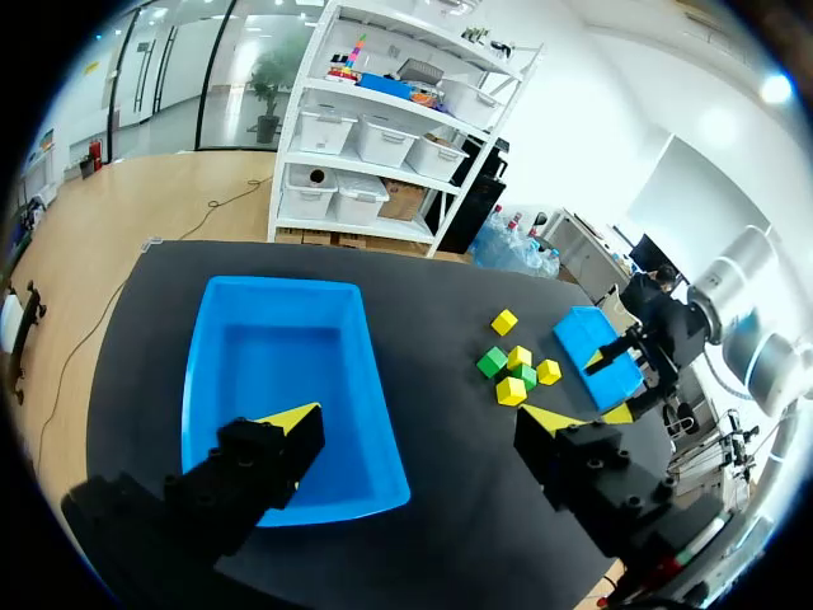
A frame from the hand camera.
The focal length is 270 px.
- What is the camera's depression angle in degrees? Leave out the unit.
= 41
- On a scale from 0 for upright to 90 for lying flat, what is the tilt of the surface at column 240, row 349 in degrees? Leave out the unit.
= 90
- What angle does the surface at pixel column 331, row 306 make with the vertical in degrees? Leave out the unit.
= 3
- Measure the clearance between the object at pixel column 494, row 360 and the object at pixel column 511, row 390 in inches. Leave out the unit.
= 0.6
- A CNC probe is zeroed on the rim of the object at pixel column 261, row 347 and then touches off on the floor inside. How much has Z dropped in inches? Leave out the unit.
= 2.7
